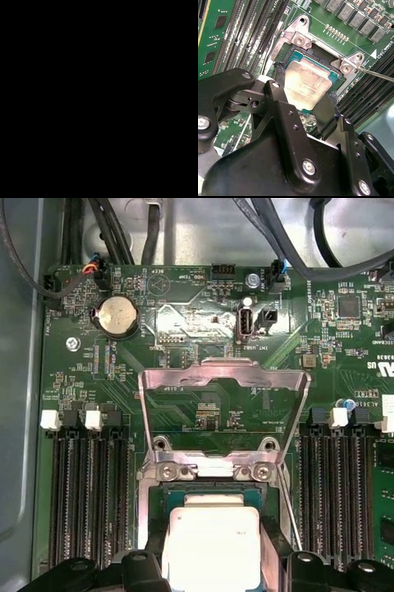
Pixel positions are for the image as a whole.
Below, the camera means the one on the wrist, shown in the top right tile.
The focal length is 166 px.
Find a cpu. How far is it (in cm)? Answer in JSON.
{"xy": [307, 81], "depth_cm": 14.6}
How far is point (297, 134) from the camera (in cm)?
7.5
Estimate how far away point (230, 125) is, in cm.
19.5
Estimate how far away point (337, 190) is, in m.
0.07
